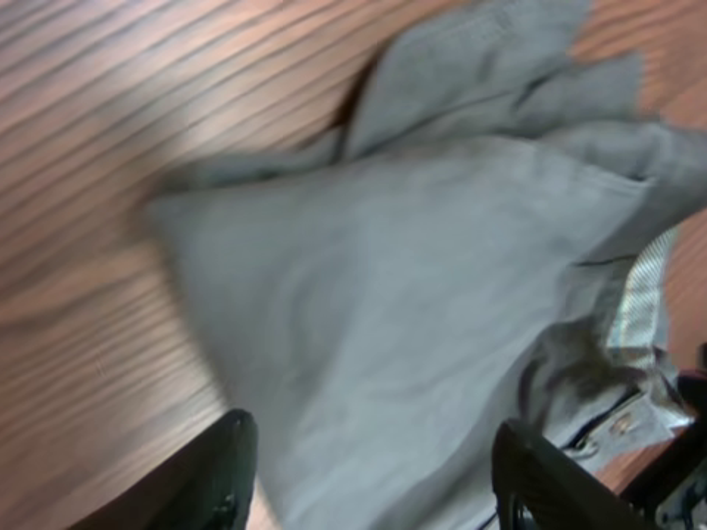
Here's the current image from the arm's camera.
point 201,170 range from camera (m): 0.197
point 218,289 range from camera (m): 0.184
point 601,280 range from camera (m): 0.262
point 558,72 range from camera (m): 0.249
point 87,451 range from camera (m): 0.205
